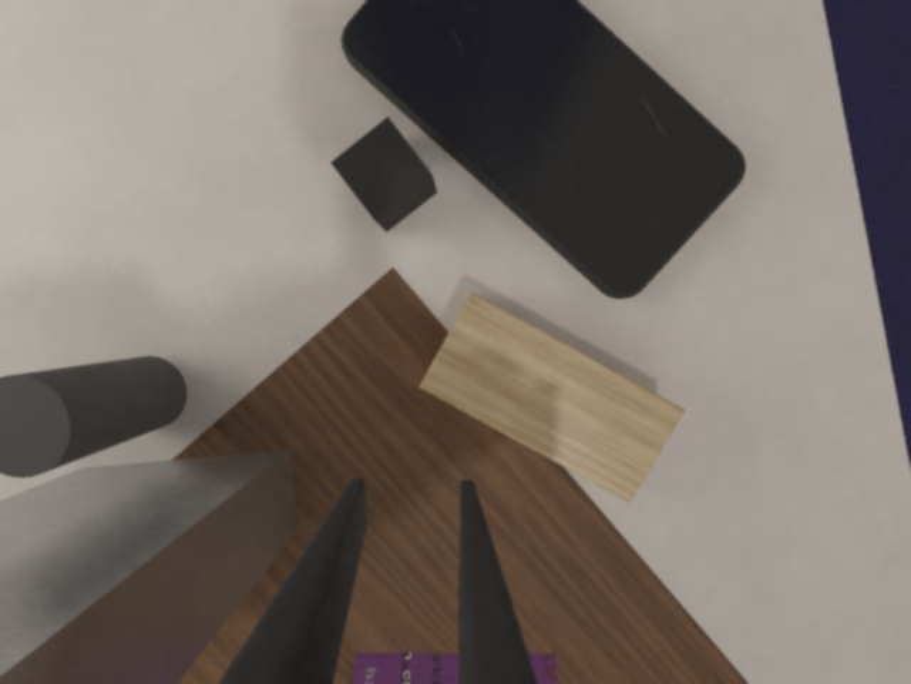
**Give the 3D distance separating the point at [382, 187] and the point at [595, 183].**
7.9 cm

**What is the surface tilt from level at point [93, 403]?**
90 degrees

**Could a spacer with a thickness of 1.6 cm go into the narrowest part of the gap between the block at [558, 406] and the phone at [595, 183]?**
Yes

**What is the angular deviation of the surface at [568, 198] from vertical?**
90 degrees

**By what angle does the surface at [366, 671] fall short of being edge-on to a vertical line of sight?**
46 degrees

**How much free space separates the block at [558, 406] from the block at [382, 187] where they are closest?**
3.9 cm

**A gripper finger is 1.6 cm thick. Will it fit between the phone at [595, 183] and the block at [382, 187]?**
No

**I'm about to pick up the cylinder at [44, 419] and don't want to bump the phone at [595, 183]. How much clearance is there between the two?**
13.5 cm

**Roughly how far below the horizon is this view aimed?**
86 degrees

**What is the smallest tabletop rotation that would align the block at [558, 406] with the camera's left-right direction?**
29 degrees

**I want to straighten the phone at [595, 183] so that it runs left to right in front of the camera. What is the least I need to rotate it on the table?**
42 degrees

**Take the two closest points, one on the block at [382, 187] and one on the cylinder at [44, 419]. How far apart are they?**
10.0 cm

